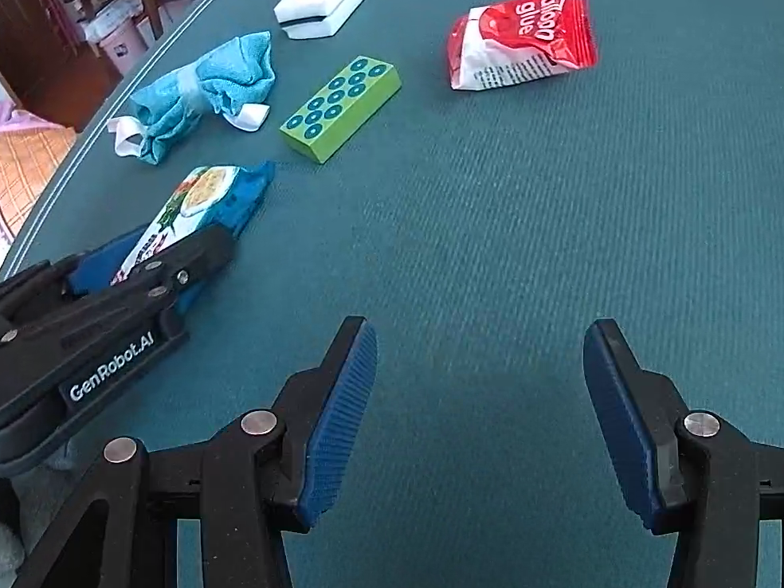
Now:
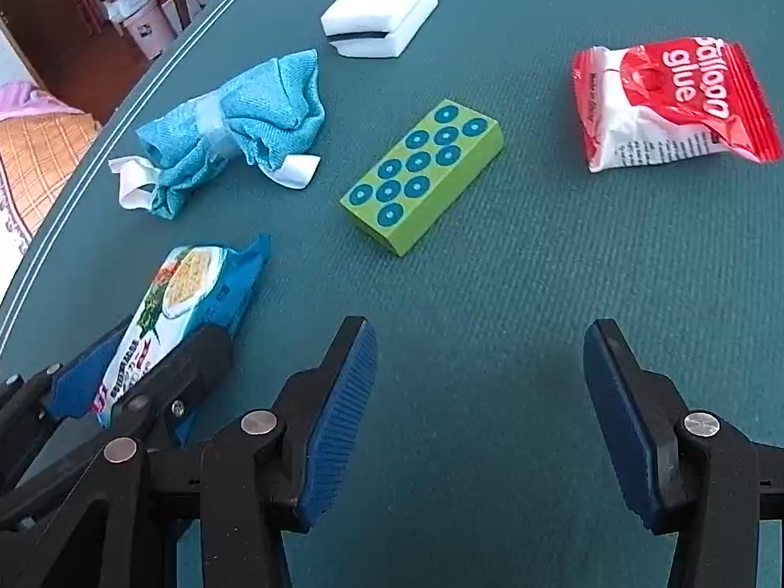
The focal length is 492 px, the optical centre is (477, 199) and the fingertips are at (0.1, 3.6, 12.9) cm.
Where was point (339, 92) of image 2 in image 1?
[287, 63]
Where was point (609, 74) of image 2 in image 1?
[471, 22]
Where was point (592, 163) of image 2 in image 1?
[454, 83]
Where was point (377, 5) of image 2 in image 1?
out of view
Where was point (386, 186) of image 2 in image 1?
[312, 114]
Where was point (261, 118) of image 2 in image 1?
[226, 77]
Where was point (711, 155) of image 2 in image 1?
[554, 77]
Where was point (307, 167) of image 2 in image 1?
[259, 114]
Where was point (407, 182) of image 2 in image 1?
[327, 110]
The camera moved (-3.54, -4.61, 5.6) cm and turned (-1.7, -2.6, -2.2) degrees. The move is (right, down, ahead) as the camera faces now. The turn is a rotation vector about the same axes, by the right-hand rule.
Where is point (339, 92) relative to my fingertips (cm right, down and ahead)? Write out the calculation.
Same point in image 1: (287, 63)
Lens distortion: too large to triangulate
Depth by eye ≈ 24.2 cm
Right of the camera ≈ -7.1 cm
Down from the camera ≈ -5.5 cm
Offset = (right, down, depth) - fingertips = (-7.1, -5.5, 24.2) - (0.1, 3.6, 12.9) = (-7.2, -9.1, 11.3) cm
Is that point where the fingertips would close? no
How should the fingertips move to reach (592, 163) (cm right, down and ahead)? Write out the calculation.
Same point in image 1: (454, 83)
Lens distortion: small
Corrected for the turn = (454, 83) rotated by (1.7, 2.6, 2.2) degrees = (481, 67)
Parallax in x = 481 - 592 = -111 px
Pixels from centre = 481 - 477 = 4 px
Depth = (focal length · move right - pixels from centre · move ahead) / parallax = (492 · (-3.54) - 4 · 5.6) / (-111) = (-1741.68 - 22.4) / (-111) = -1764.08 / (-111) = 15.9 cm
Right of the camera = (x - centre x) · depth / focal length = (592 - 477) · 15.9 / 492 = 3.7 cm
Down from the camera = (y - centre y) · depth / focal length = (163 - 199) · 15.9 / 492 = -1.2 cm
Offset = (right, down, depth) - fingertips = (3.7, -1.2, 15.9) - (0.1, 3.6, 12.9) = (3.6, -4.8, 3.0) cm
Is that point where the fingertips would close? no
